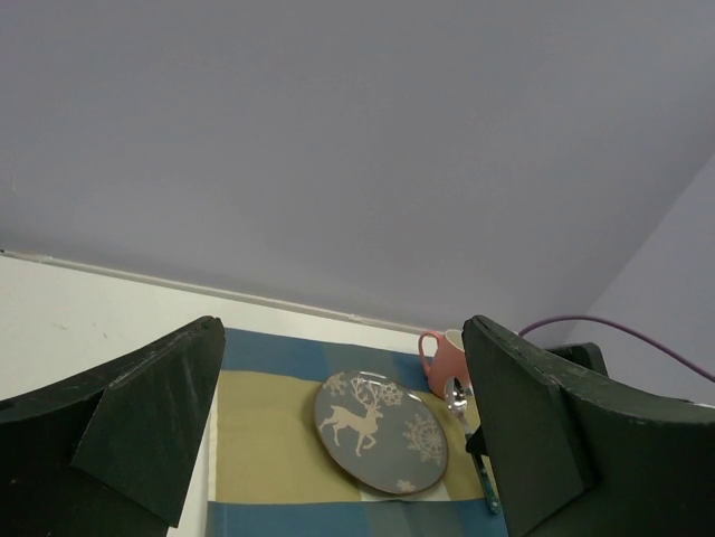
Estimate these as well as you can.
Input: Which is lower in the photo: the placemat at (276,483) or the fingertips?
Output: the placemat at (276,483)
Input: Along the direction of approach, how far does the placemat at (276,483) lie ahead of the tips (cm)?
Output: 4.9
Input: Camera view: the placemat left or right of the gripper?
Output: left
